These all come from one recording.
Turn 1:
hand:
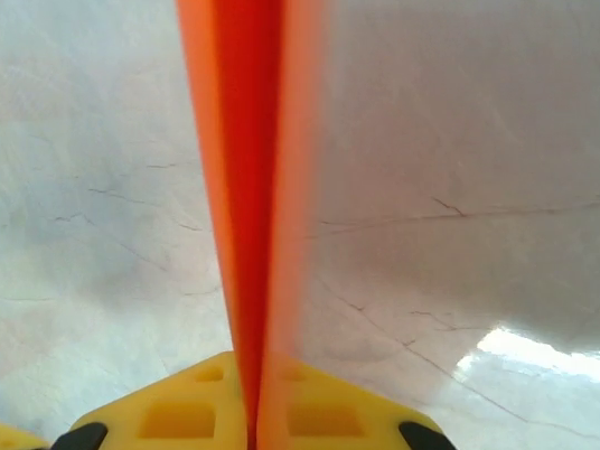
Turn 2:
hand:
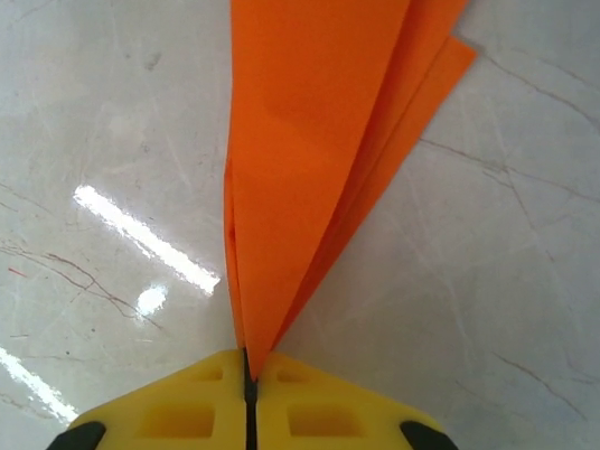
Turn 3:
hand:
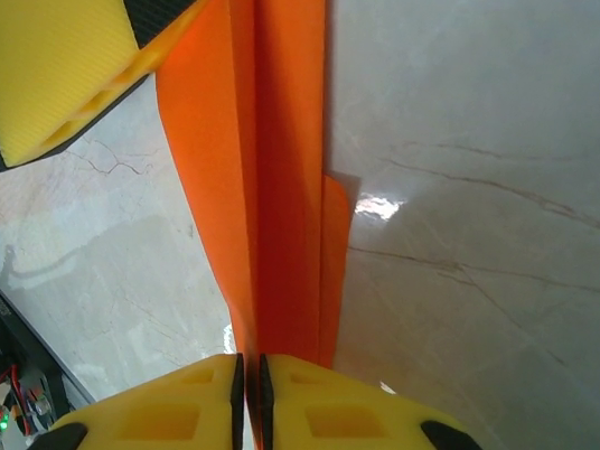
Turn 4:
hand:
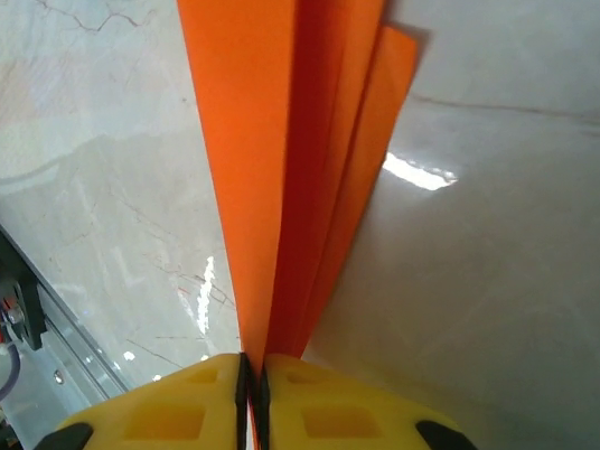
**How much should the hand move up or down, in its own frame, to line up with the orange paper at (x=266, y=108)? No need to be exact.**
Looking through the wrist camera, the vertical separation between the gripper's forward line and the orange paper at (x=266, y=108) is 0.05 m up.

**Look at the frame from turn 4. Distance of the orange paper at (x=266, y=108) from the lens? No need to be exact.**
The camera depth at the orange paper at (x=266, y=108) is 0.08 m.

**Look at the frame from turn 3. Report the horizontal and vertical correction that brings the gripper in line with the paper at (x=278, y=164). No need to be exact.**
Before approaching the paper at (x=278, y=164), the arm must first move 0.00 m to the right and 0.04 m up.

